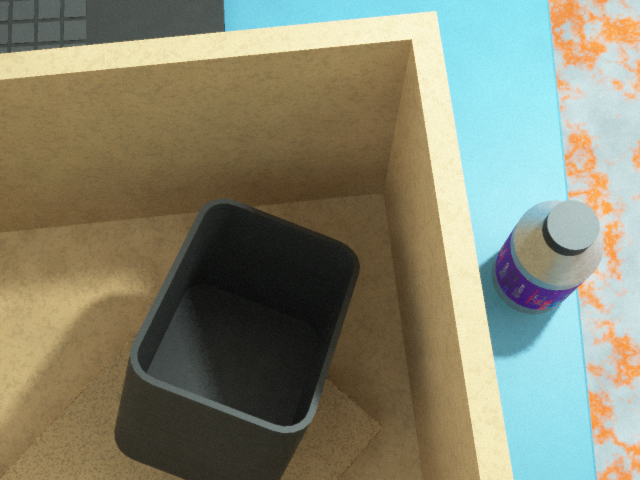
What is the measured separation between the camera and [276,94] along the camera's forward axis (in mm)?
493

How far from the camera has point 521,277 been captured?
580 millimetres

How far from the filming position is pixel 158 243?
2.129 feet

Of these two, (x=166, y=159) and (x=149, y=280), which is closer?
(x=166, y=159)

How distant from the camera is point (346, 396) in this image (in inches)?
23.27

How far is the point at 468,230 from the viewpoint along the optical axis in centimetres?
42.4

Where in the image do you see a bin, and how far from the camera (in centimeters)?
[235,347], 58.3 centimeters

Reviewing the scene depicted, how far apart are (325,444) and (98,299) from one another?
0.185 meters

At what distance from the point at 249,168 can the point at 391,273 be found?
0.127 m

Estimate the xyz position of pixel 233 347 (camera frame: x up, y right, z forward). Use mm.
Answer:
(-67, -54, 583)

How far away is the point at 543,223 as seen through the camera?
0.549 meters

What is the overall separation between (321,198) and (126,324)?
159mm

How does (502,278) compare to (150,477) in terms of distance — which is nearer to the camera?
(150,477)

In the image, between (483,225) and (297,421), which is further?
(483,225)

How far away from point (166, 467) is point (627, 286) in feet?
3.141

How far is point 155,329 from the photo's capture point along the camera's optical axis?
0.515 meters

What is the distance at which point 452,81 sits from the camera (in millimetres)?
688

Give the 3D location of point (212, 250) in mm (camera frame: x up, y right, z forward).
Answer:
(-7, -67, 580)
